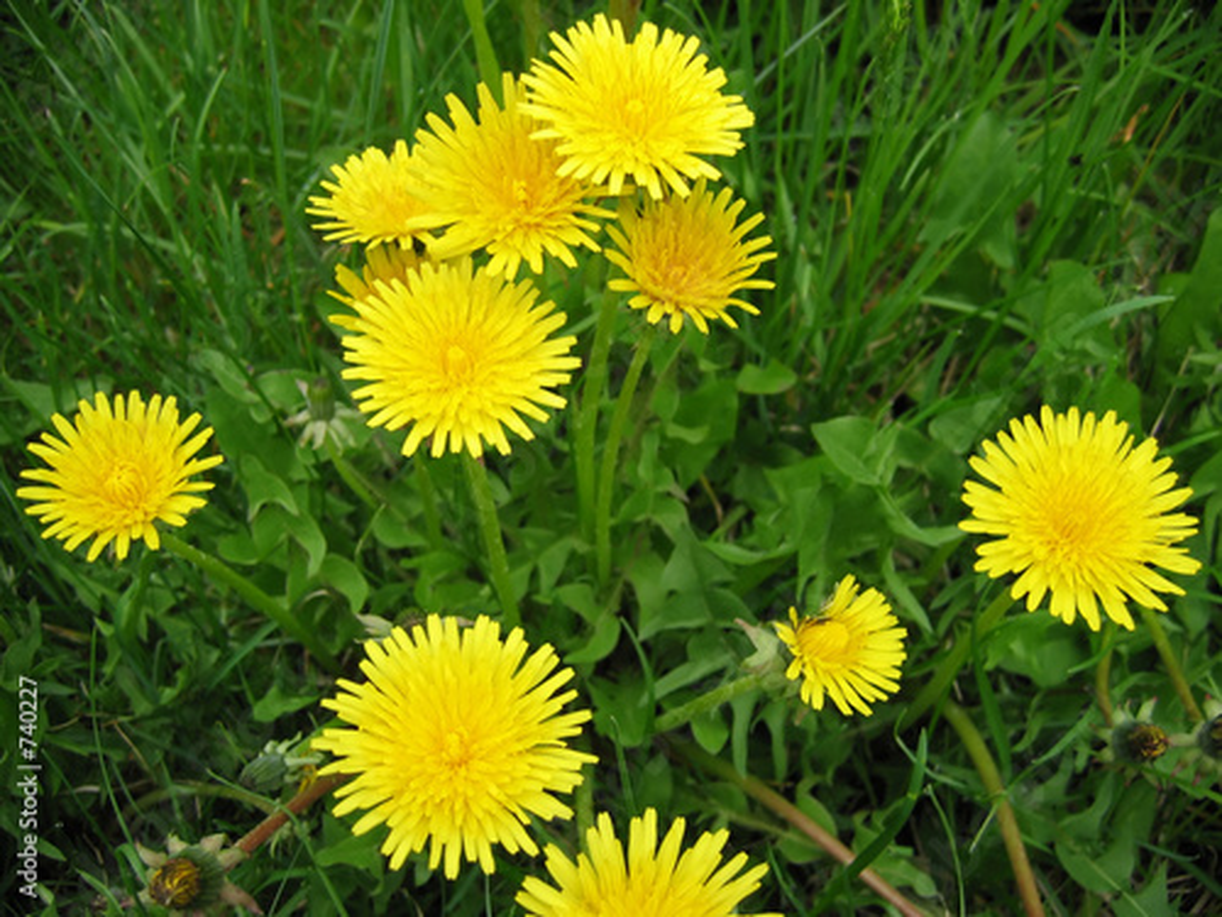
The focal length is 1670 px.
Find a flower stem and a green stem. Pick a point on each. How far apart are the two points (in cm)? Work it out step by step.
Flower stem: pixel (614, 453), depth ≈ 31.0 cm
Green stem: pixel (592, 414), depth ≈ 30.0 cm
Difference in the image plane ≈ 0.8 cm
Depth difference = 31.0 − 30.0 = 1.0 cm
Distance = √(difference in the image plane² + depth difference²) = √(0.8² + 1.0²) = 1.3 cm
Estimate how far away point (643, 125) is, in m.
0.269
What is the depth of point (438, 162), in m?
0.279
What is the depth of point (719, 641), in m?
0.328
